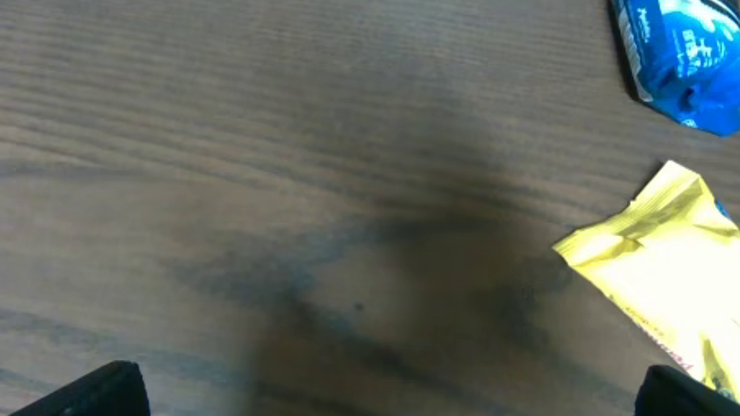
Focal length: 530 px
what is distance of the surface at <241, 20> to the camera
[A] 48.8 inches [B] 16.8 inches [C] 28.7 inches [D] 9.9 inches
D
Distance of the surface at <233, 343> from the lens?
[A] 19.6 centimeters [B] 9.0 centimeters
A
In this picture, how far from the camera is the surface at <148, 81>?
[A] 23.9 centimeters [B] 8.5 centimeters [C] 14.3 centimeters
A
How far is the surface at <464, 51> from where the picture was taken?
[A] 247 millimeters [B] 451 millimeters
A
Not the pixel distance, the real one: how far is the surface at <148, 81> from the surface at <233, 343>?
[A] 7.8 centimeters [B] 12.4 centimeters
B
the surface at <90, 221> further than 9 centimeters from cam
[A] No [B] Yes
B
